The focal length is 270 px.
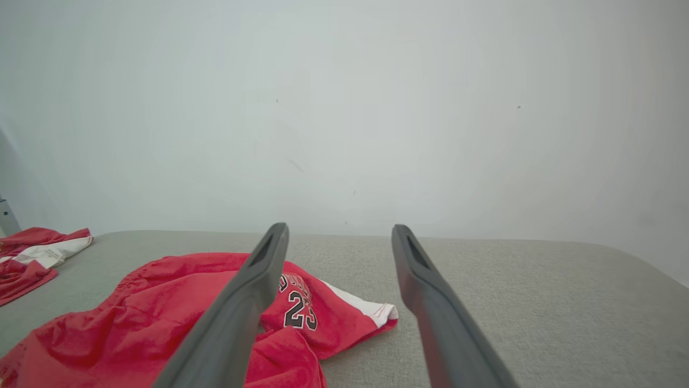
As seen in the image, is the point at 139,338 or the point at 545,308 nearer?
the point at 139,338

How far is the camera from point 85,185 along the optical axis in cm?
85.5

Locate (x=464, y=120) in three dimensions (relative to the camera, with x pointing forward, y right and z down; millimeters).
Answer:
(601, 278, -171)

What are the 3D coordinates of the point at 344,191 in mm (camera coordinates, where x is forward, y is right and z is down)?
(708, 2, -10)

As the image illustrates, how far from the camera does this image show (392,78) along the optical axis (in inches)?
23.49

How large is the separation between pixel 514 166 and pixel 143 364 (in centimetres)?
73.4

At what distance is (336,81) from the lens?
2.027ft

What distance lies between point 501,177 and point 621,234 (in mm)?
342

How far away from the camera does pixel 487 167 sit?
2.056 ft

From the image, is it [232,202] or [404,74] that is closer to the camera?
[404,74]

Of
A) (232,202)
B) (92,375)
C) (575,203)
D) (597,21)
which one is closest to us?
(92,375)

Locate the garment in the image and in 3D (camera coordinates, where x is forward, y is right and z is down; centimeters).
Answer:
(161, 328), at (22.2, -15.6, 11.5)

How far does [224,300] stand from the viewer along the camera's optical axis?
0.231ft

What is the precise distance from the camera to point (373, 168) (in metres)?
0.673

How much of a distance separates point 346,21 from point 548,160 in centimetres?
55.8

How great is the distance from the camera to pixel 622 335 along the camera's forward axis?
0.770 ft

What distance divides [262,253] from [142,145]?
0.897m

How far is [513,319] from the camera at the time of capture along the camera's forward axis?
10.27 inches
